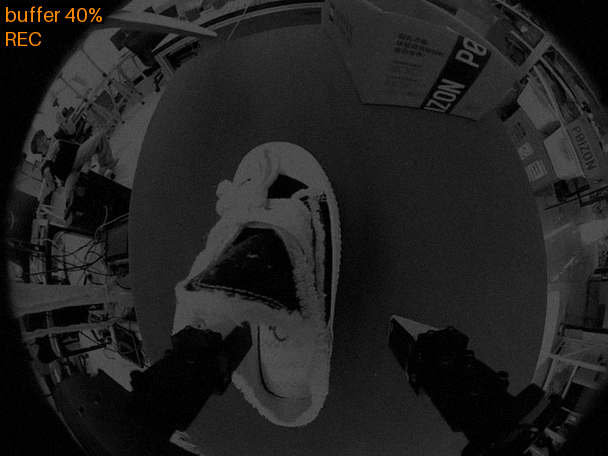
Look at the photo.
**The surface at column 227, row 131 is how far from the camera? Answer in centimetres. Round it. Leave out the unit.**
21

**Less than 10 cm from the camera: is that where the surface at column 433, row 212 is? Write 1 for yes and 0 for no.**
0

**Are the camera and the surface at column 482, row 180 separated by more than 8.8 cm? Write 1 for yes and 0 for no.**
1

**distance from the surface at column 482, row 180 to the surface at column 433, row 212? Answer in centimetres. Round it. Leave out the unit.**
12

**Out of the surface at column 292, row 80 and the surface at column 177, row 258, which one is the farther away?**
surface at column 292, row 80

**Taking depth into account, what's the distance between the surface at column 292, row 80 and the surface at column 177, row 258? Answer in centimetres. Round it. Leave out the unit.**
29

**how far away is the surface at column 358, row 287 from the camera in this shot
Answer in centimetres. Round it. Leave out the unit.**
19

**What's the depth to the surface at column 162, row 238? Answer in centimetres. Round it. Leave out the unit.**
20

